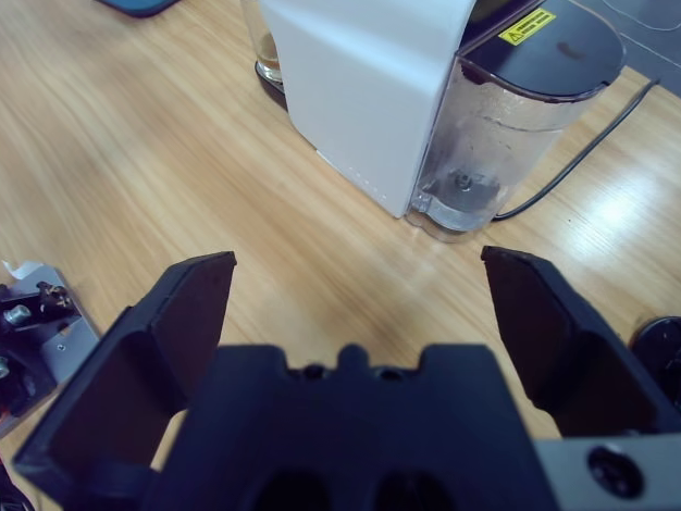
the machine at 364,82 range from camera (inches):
9.3
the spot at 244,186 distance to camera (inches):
13.6
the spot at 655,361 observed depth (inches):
10.1
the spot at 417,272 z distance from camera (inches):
11.9
